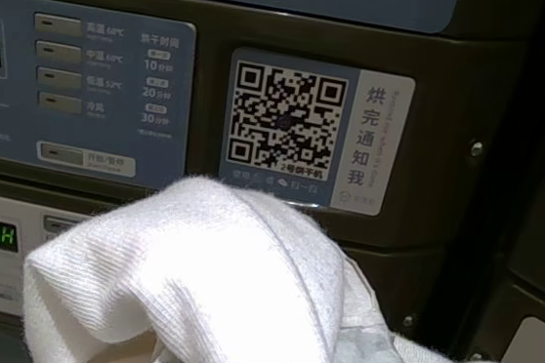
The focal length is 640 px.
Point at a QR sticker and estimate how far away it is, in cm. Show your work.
Position in the image: (287, 101)
Opposite edges: (232, 109), (339, 131)
Size in pixels = sqrt((339 - 232)^2 + (131 - 109)^2) = 109 px
Actual size: about 6.1 cm
Depth = focal length * actual size / size in pixels = 640 * 6.1 / 109 = 35.8 cm
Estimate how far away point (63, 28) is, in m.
0.346
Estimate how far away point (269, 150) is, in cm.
37.0
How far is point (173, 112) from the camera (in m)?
0.362
